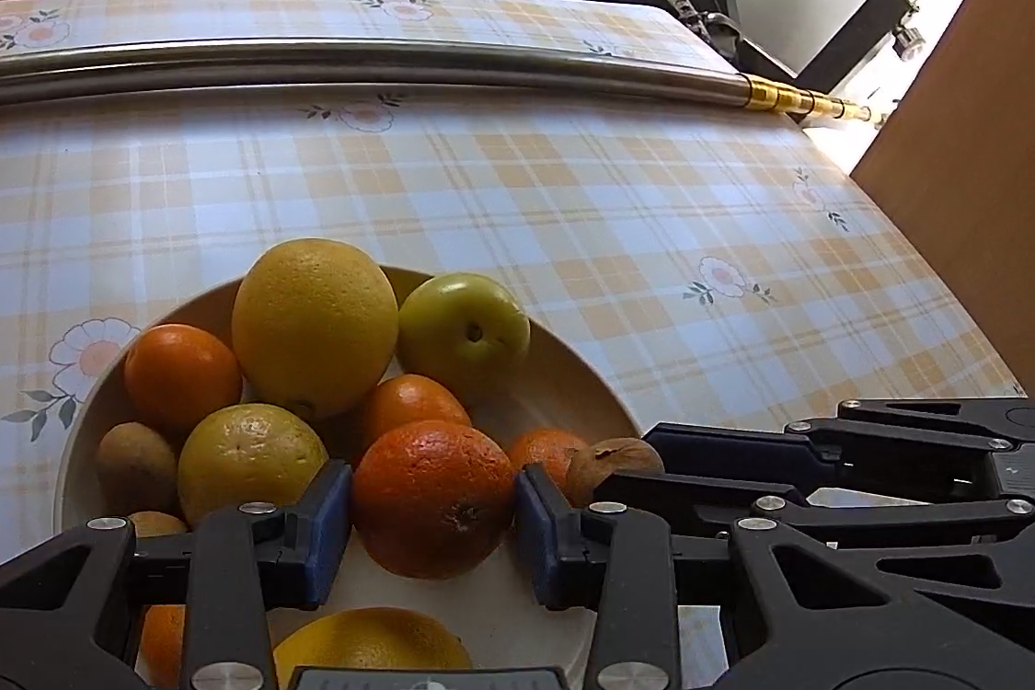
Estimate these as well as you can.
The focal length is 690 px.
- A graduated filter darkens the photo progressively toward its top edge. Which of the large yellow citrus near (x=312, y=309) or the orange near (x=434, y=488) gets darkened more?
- the large yellow citrus
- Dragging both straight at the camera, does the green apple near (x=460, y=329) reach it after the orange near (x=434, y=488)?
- yes
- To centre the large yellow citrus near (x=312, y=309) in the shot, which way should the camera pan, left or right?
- left
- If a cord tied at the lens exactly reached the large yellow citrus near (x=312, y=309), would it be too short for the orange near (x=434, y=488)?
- no
